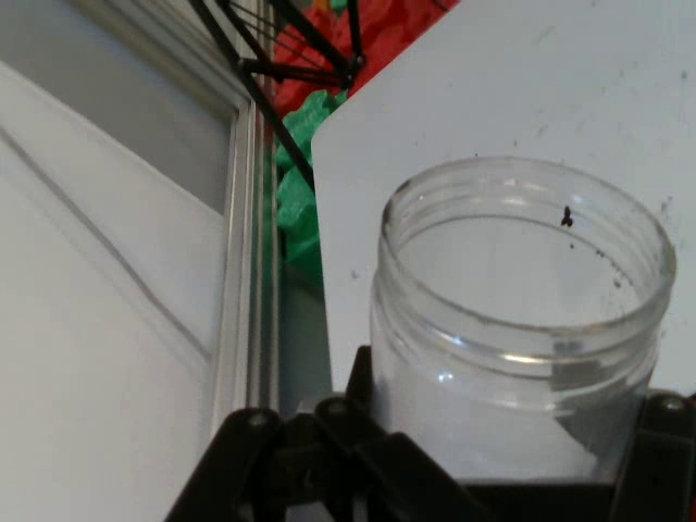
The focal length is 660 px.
**Need the farther of the spot at (244,382) and the spot at (268,94) from the camera.**
The spot at (268,94)

**Is the spot at (339,122) at less than 0.63 m from the camera? Write 1 for yes and 0 for no.**
0

**What's the camera depth reading for the spot at (310,471)?**
Roughly 0.13 m

**Tell me how much more distant the spot at (125,275) is than the spot at (505,66).**
Roughly 0.11 m

**distance from camera to the spot at (125,161)?**
Roughly 0.85 m

**How far is the spot at (125,161) from the spot at (505,66)?**
Roughly 0.49 m

**How far is it from the spot at (310,471) over to the spot at (125,275)?**
Roughly 0.66 m

